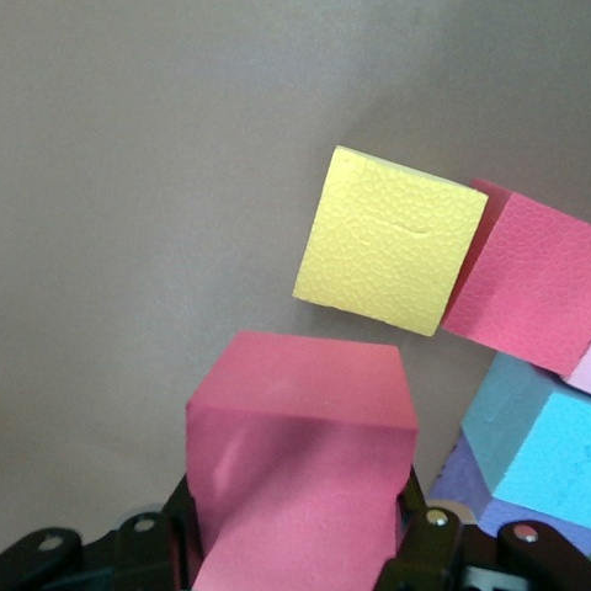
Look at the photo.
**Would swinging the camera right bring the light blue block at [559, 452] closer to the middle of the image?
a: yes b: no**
a

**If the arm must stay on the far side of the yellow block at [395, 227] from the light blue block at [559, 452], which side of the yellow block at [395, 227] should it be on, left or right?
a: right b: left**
b

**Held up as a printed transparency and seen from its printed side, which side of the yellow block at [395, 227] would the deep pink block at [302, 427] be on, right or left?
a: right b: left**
b

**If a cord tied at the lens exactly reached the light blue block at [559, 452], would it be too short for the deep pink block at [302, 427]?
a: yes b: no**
b

